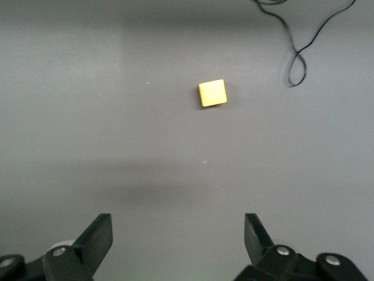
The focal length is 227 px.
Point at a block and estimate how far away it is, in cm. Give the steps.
Pixel: (211, 93)
Opposite edges: (199, 95), (225, 90)
Span in pixels = √((225 − 199)² + (95 − 90)²) = 26 px
Physical span ≈ 5.8 cm
Distance = focal length × physical span ÷ span in pixels = 227 × 5.8 ÷ 26 = 50.6 cm
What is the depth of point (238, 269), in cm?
62.1
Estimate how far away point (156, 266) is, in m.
0.623
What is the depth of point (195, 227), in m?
0.600
